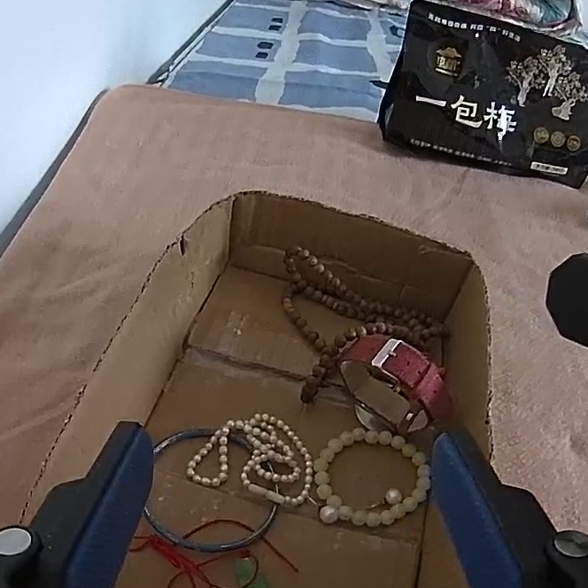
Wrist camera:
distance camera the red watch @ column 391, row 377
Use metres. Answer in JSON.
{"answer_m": 0.257}
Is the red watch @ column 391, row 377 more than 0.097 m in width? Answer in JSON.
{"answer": false}
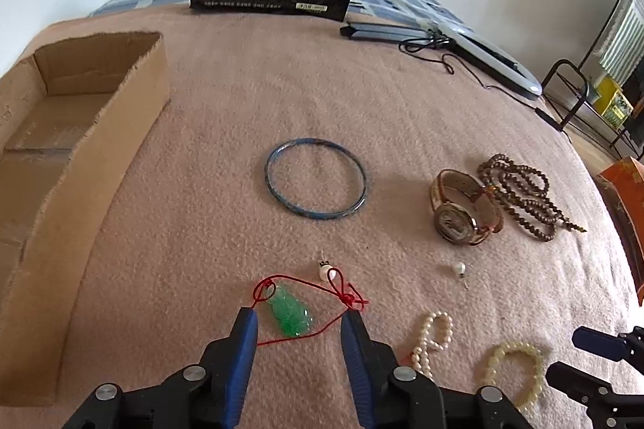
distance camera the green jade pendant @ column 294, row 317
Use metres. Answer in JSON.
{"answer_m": 0.148}
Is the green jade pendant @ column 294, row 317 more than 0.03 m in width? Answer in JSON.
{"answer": false}
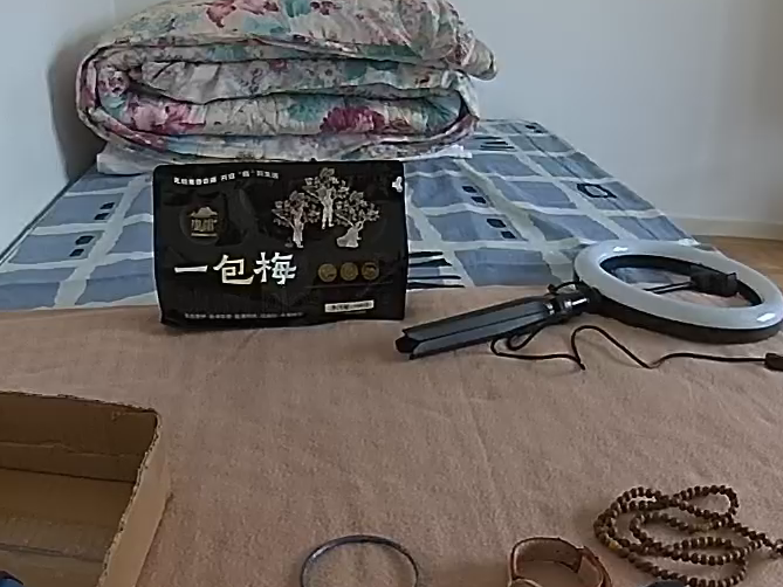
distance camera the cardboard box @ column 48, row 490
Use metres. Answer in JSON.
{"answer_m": 0.465}
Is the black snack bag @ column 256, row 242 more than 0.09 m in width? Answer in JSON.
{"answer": true}
